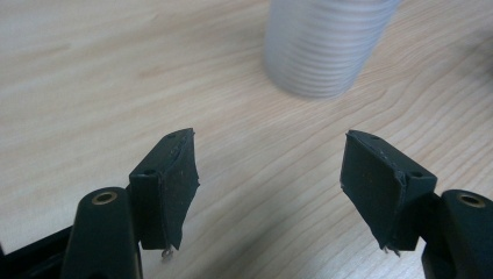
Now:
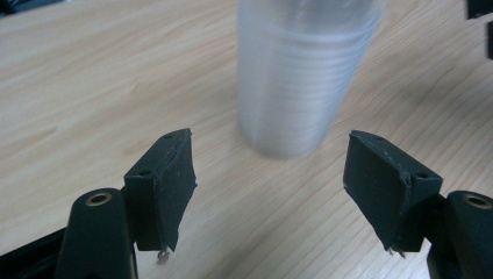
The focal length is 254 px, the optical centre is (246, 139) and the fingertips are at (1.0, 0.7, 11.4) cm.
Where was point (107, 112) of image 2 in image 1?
[125, 36]
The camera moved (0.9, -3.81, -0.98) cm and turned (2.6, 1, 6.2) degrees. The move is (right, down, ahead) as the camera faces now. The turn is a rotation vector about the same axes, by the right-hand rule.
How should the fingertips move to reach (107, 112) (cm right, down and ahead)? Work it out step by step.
Match in image 1: (125, 36)
Lens distortion: small
Without the rotation = (125, 36) rotated by (-2.6, -1, -6.2) degrees = (112, 62)
Parallax in y = 62 - 112 = -50 px
Pixels from centre = 62 - 139 = -77 px
Depth = (focal length * move down - pixels from centre * move ahead) / parallax = (254 * (-3.81) - (-77) * (-0.98)) / (-50) = (-967.74 - 75.46) / (-50) = -1043.2 / (-50) = 20.9 cm
Right of the camera = (x - centre x) * depth / focal length = (107 - 246) * 20.9 / 254 = -11.4 cm
Down from the camera = (y - centre y) * depth / focal length = (112 - 139) * 20.9 / 254 = -2.2 cm
Offset = (right, down, depth) - fingertips = (-11.4, -2.2, 20.9) - (1.0, 0.7, 11.4) = (-12.4, -2.9, 9.5) cm
If I closed now, would that point be between the fingertips? no
